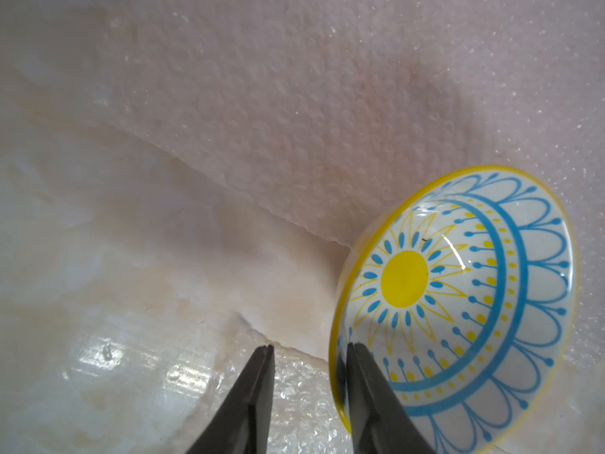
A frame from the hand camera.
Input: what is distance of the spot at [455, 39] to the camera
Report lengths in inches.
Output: 5.3 in
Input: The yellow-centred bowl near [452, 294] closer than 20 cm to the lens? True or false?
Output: true
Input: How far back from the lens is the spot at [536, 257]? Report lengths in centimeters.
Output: 12.1 cm
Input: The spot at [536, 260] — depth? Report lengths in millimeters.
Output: 121 mm
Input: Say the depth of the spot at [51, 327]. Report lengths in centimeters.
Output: 10.7 cm
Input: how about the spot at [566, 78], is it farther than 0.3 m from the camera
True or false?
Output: false
